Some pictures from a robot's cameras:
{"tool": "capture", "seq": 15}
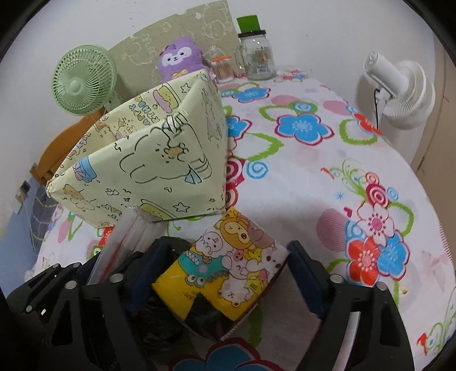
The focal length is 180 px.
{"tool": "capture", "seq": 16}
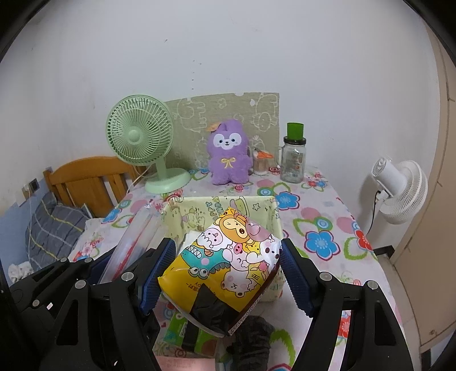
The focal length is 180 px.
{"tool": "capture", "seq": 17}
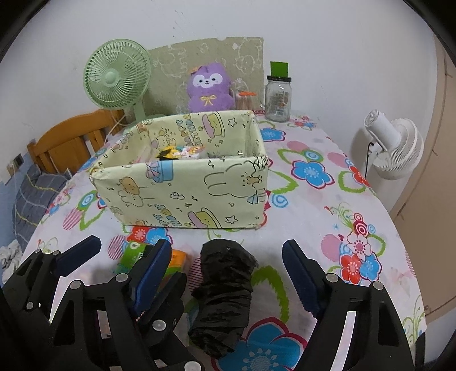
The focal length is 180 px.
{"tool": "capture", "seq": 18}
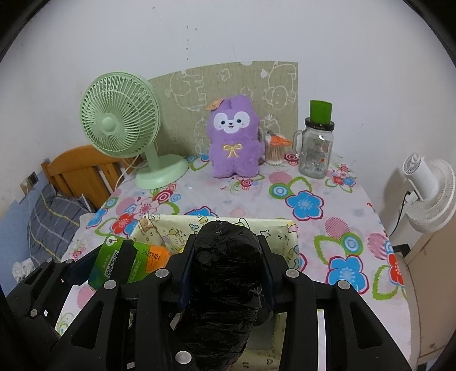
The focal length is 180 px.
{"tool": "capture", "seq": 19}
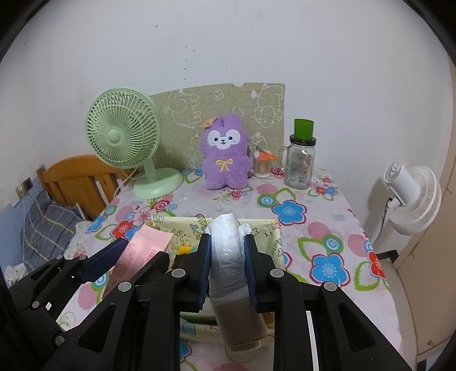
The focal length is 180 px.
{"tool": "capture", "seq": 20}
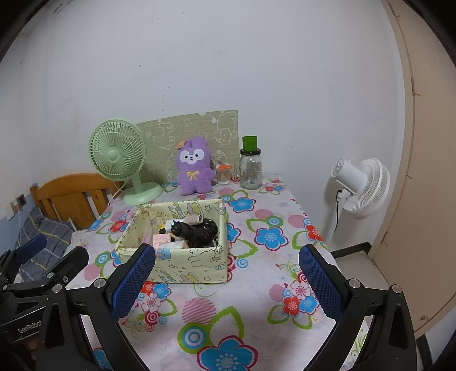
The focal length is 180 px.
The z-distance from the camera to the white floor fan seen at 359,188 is 588 mm.
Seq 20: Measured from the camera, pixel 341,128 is 665 mm away.
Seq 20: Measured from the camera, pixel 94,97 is 543 mm away.
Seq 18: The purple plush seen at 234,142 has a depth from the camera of 402 mm.
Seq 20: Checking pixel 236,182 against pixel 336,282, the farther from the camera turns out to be pixel 236,182.
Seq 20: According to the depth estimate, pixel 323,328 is 187 mm from the camera.
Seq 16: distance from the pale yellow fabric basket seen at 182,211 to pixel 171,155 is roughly 419 mm
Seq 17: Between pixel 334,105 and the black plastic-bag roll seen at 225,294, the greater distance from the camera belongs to pixel 334,105.
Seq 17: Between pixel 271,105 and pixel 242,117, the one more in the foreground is pixel 242,117.
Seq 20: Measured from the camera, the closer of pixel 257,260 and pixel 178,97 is pixel 257,260.
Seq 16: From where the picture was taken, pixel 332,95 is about 489 mm away.
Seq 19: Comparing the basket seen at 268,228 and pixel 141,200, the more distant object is pixel 141,200.
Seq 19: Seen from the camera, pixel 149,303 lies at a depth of 64 mm.
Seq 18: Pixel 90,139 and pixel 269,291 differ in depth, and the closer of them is pixel 269,291.
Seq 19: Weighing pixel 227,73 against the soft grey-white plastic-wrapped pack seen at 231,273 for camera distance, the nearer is the soft grey-white plastic-wrapped pack seen at 231,273.
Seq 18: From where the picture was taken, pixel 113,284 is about 63 mm away.
